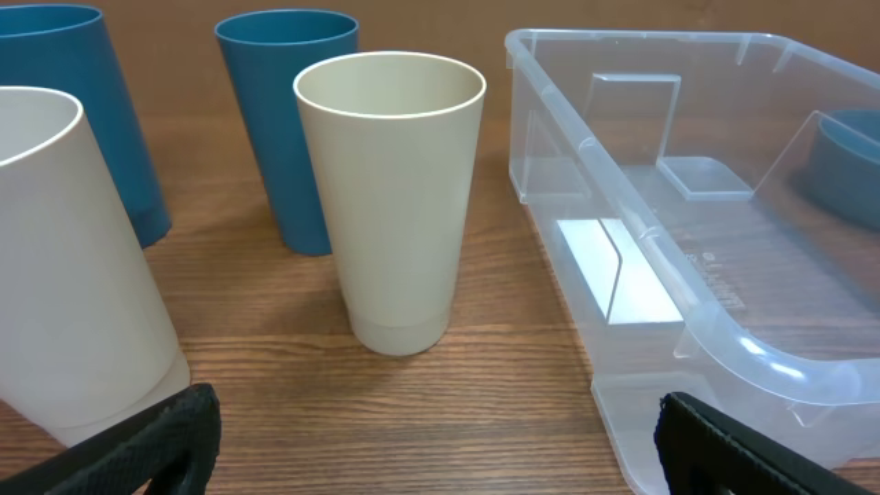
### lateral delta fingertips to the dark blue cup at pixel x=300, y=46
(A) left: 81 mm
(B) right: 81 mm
A

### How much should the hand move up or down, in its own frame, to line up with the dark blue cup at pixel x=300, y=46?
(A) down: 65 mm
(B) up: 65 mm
B

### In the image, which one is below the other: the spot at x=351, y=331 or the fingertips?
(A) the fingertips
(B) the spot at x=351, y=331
A

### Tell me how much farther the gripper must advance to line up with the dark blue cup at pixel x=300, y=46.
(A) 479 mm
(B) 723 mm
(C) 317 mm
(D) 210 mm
D

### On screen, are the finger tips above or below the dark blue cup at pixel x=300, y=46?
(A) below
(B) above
A

